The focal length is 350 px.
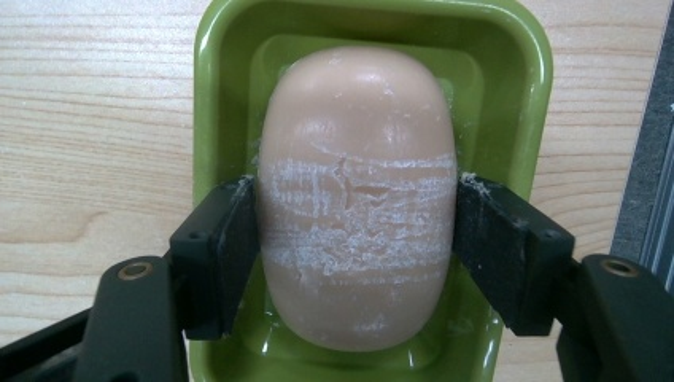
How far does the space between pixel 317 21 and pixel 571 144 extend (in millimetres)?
100

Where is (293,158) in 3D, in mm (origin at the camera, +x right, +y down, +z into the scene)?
(-10, -7, 79)

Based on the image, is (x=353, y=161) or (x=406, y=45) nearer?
(x=353, y=161)

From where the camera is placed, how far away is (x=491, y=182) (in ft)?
0.28

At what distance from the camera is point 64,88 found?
12.6 cm

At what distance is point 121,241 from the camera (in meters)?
0.14

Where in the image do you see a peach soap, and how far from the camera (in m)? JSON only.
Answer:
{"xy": [355, 198], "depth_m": 0.079}

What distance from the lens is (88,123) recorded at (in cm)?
12.8

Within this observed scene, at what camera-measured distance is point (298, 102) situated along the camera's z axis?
77 millimetres

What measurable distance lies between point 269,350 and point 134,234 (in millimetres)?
70

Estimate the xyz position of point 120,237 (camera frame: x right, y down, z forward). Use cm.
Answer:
(-8.6, 1.9, 13.6)

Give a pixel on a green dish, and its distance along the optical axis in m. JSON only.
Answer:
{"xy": [223, 78], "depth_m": 0.092}

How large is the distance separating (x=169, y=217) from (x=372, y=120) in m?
0.10

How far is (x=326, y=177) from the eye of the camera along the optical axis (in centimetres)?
7.9

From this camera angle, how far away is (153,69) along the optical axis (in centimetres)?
12.4

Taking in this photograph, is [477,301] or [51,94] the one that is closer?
[477,301]

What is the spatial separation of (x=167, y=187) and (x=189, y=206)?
1.1 cm

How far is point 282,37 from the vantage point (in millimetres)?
106

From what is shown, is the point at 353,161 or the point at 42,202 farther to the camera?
the point at 42,202
